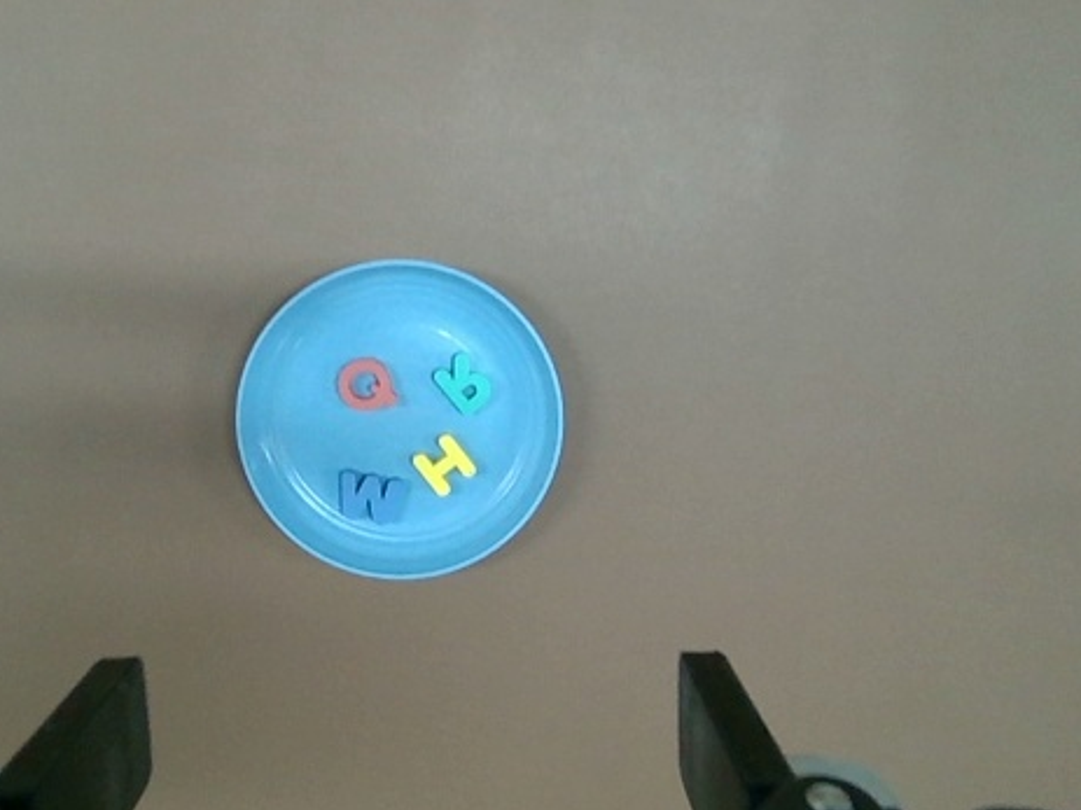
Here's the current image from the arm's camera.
In this picture, how far from the camera is the round shallow blue plate @ (400,402), in millimetres? Reply in plain English.
=> The round shallow blue plate @ (400,402) is at a depth of 563 mm.
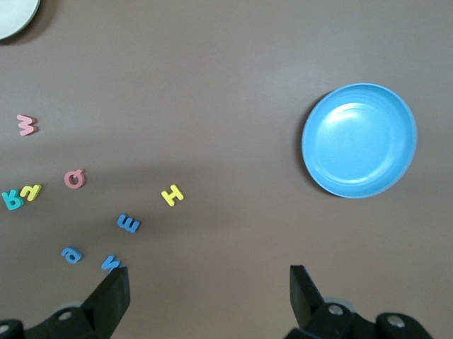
In this picture, how far from the camera is the round shallow blue plate @ (359,135), in millimetres? Reply in plain English.
=> The round shallow blue plate @ (359,135) is at a depth of 482 mm.
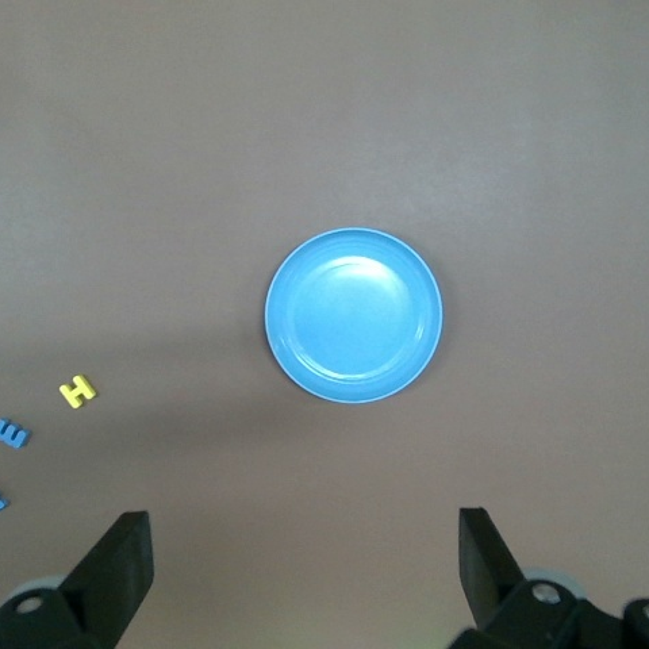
In this picture, how far from the camera is the round shallow blue plate @ (354,307), in millimetres? Reply in plain English.
=> The round shallow blue plate @ (354,307) is at a depth of 603 mm.
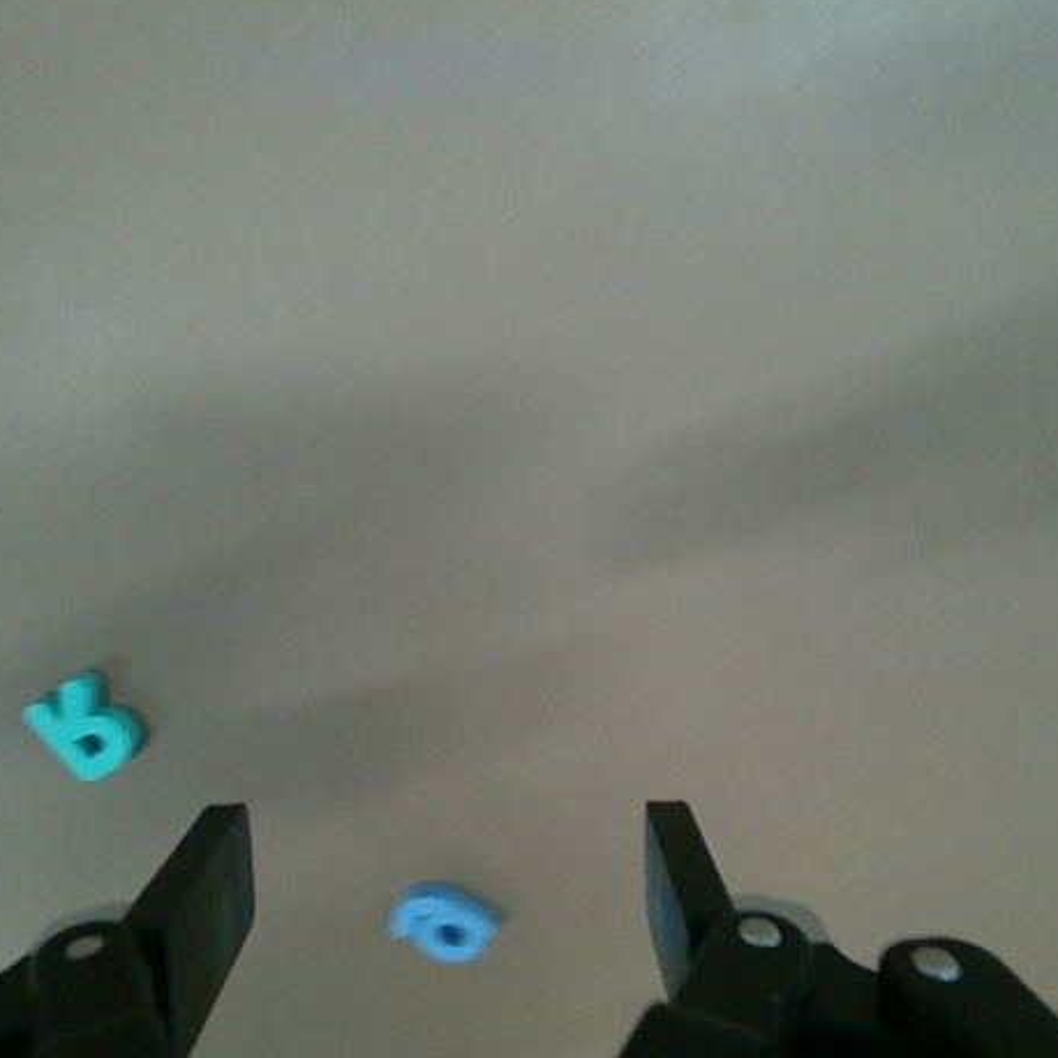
In this picture, how far from the camera is the small blue foam letter @ (93,735), in millimetres? Reply in plain English.
=> The small blue foam letter @ (93,735) is at a depth of 310 mm.
